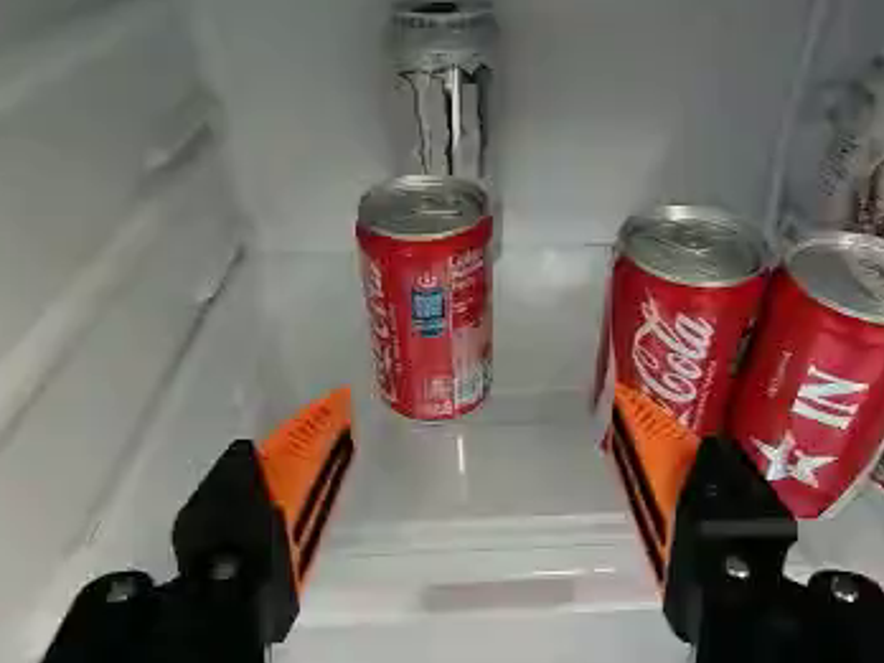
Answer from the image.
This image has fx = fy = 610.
Query: In the camera's frame, what displacement brings the red cylindrical metal can @ (420, 224) to where the silver can @ (443, 36) is? Give left/right, up/down and forward/back.
[A] 6 mm to the right; 100 mm up; 60 mm forward [B] 6 mm to the right; 100 mm down; 60 mm forward
Result: [A]
Query: Looking at this image, is the red cylindrical metal can @ (420, 224) too wide for a gripper whose fingers open to 98 mm?
[A] No [B] Yes
Result: [A]
